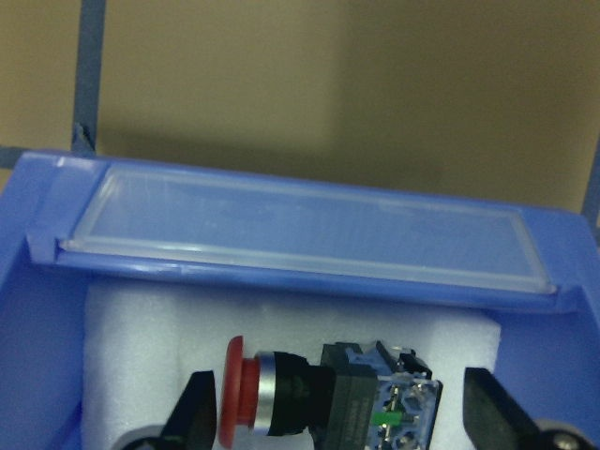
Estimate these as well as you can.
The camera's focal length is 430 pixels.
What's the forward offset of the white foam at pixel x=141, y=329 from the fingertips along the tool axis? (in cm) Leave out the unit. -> 1.6
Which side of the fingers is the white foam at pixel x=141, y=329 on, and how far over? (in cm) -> left 7.8
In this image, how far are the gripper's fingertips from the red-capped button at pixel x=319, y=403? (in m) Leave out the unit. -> 0.010
